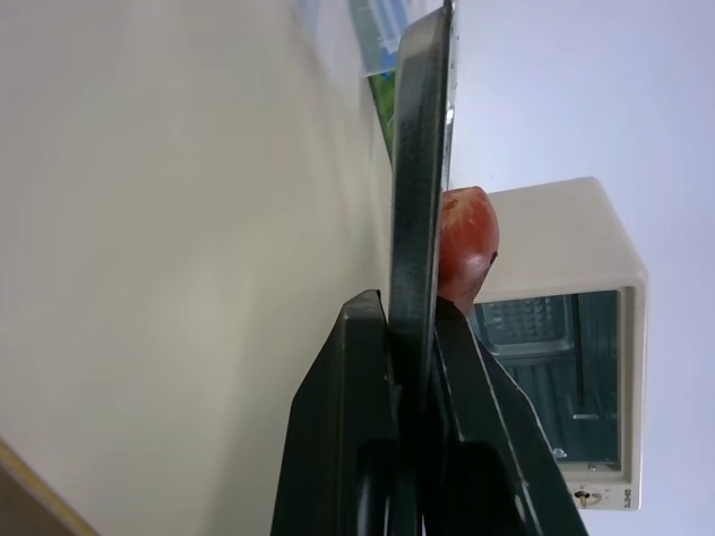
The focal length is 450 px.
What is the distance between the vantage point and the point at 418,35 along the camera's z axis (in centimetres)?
6.3

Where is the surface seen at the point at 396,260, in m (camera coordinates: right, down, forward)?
(0.006, -0.001, 0.063)

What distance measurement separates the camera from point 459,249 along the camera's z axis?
8.7 cm

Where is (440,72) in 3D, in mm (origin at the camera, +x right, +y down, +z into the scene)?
(11, -26, 59)

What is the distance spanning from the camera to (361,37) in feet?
1.065

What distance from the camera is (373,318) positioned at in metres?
0.072

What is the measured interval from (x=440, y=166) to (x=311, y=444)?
4.0 cm

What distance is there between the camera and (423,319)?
0.207ft

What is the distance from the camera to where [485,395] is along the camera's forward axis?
6.1 cm

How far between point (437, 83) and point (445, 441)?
0.048 meters

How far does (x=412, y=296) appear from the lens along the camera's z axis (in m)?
0.063

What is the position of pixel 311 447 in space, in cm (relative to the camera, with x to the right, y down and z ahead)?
(-0.6, 2.3, 5.8)

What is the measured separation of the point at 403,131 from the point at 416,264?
19 millimetres

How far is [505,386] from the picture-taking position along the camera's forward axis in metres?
0.063

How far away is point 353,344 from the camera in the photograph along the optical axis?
67 millimetres
